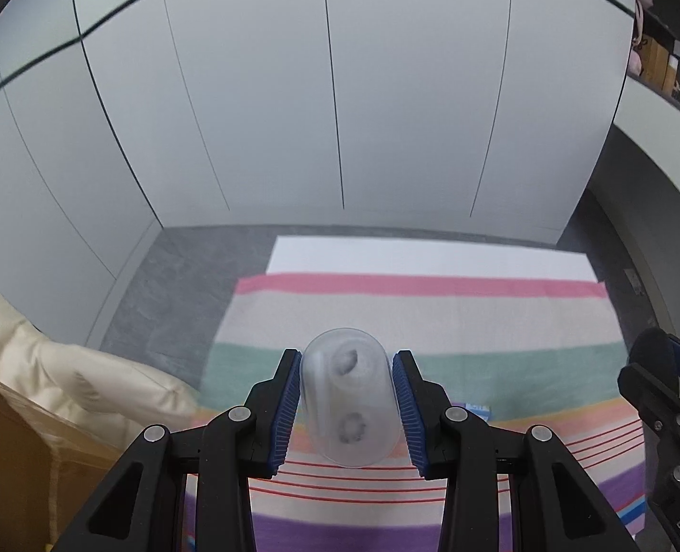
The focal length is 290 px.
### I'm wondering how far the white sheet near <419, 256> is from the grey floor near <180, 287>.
Approx. 922 mm

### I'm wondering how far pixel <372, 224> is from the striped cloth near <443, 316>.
Approx. 780 mm

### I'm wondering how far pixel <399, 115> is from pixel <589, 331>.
Approx. 712 mm

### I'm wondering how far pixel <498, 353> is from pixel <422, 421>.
Approx. 286 mm

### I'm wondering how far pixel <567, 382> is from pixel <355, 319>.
Approx. 288 mm

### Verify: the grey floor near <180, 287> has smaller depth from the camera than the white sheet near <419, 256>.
No

